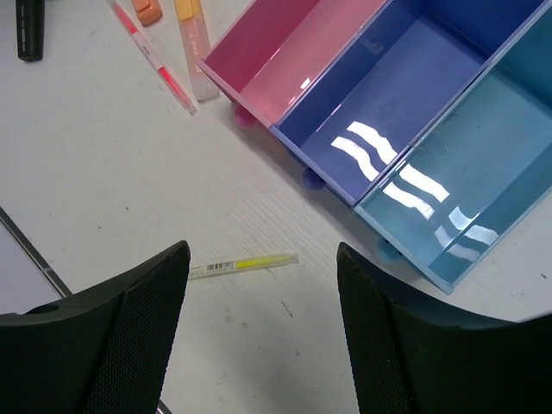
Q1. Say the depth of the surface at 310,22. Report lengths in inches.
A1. 11.5 inches

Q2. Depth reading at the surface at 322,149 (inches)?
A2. 11.2 inches

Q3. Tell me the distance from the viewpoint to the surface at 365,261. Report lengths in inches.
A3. 4.8 inches

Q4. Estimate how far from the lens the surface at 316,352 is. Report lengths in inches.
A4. 11.0 inches

